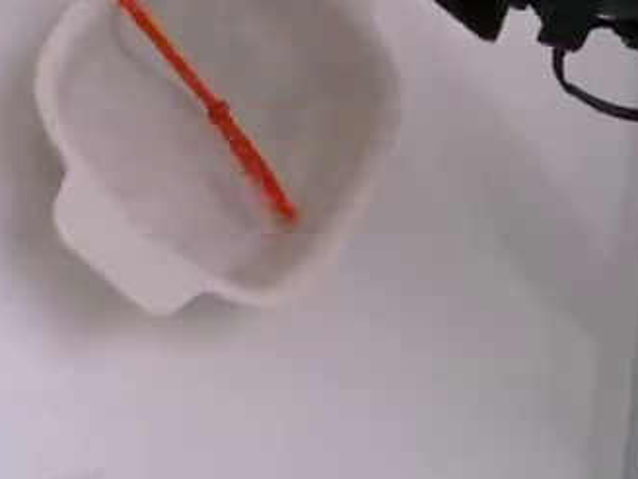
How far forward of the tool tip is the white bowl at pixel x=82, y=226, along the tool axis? 6.0 in ahead.
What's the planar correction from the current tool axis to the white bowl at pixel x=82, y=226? Move 2.6 in to the left and 2.2 in down.
